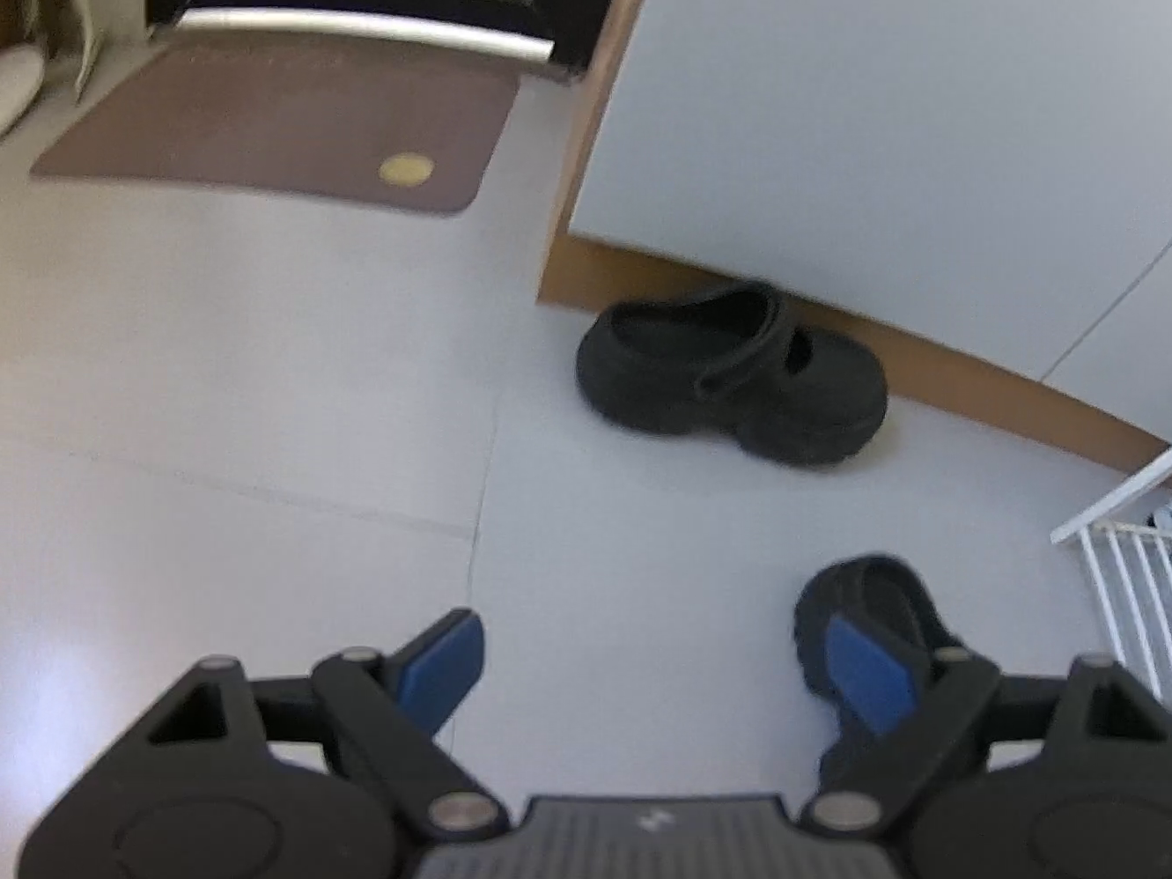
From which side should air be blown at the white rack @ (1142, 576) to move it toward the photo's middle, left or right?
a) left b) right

b) right

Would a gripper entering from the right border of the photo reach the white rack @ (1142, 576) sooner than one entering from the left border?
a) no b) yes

b) yes

